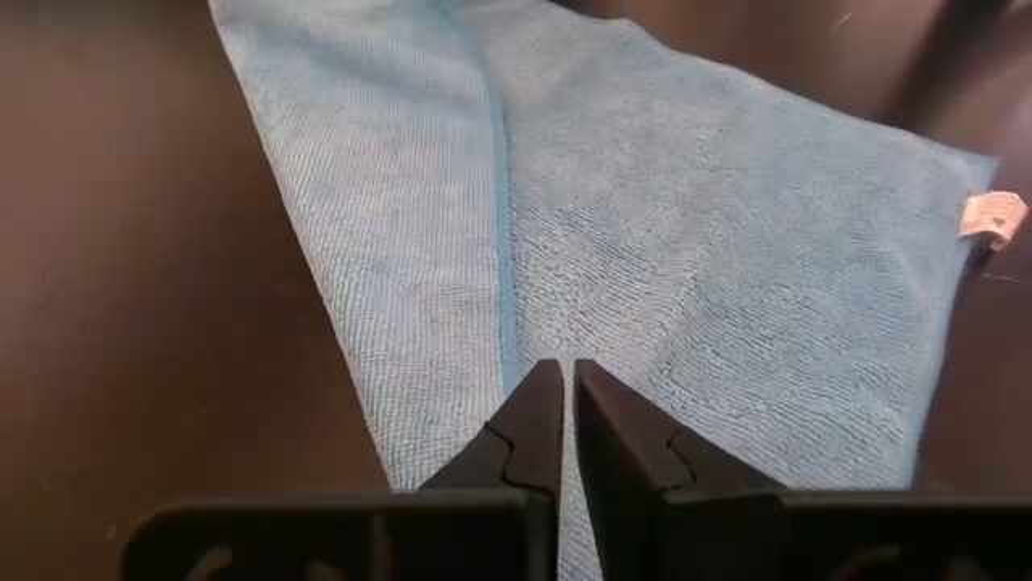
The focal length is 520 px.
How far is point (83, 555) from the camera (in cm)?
14.0
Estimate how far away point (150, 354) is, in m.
0.18
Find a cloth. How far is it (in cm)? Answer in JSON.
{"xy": [568, 196], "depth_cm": 22.3}
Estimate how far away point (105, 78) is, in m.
0.27
